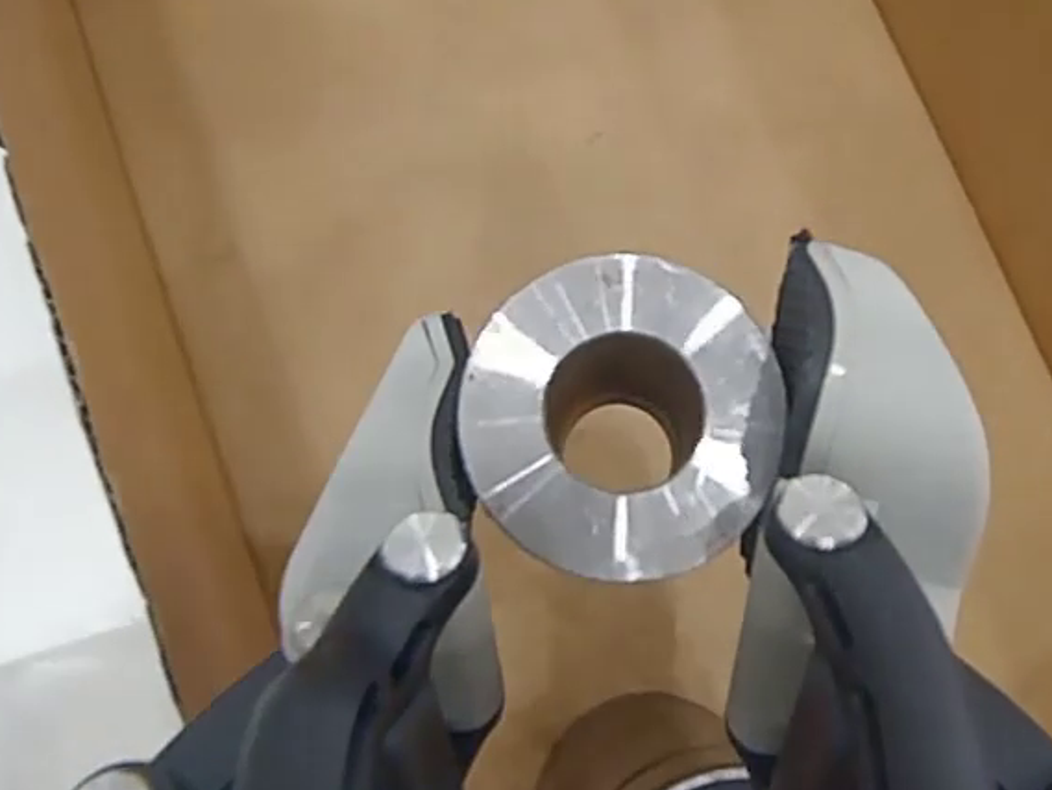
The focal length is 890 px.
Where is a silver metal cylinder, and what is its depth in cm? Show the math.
Pixel: (648, 332)
Opposite edges: (570, 570), (673, 263)
Size in the image = sqrt((673 - 570)^2 + (570 - 263)^2) = 324 px
Physical size: about 4.0 cm
Depth = focal length * physical size / size in the image = 890 * 4.0 / 324 = 11.0 cm
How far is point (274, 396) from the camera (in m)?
0.198
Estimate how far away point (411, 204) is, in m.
0.214
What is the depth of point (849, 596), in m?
0.080
